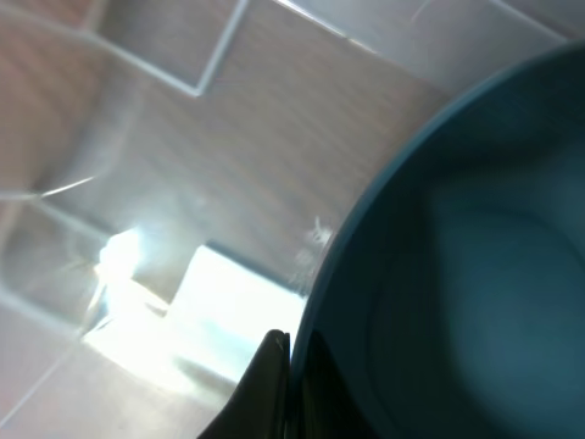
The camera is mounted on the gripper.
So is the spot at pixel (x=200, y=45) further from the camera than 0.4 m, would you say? no
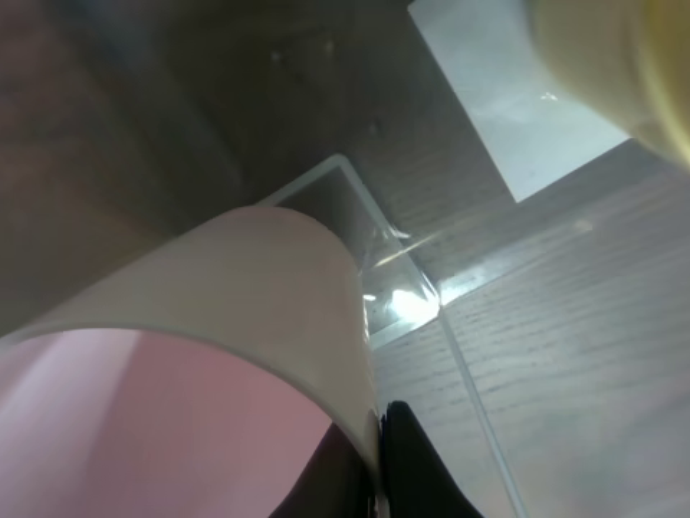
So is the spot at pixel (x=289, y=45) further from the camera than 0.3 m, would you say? no
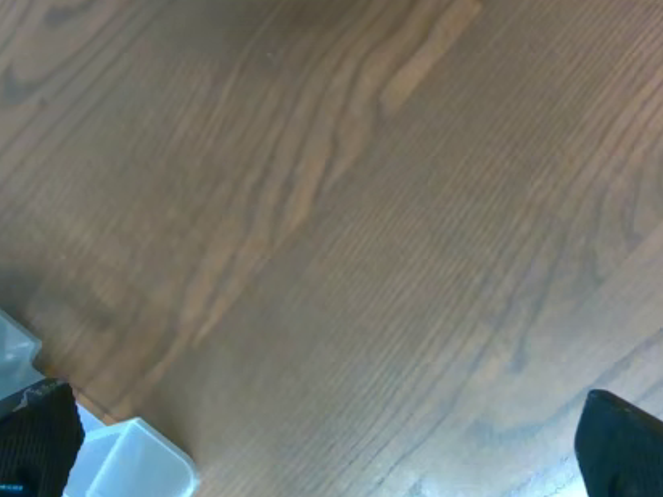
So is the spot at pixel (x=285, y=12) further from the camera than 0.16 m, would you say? yes
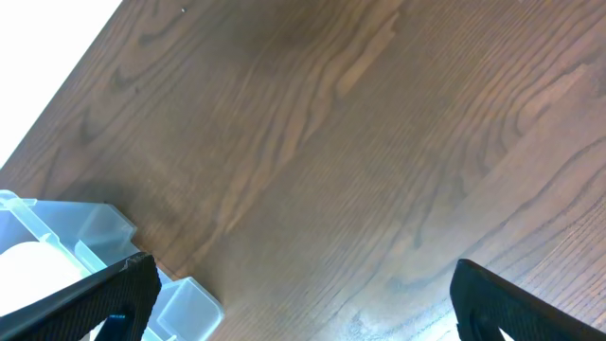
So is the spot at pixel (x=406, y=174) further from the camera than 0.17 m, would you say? yes
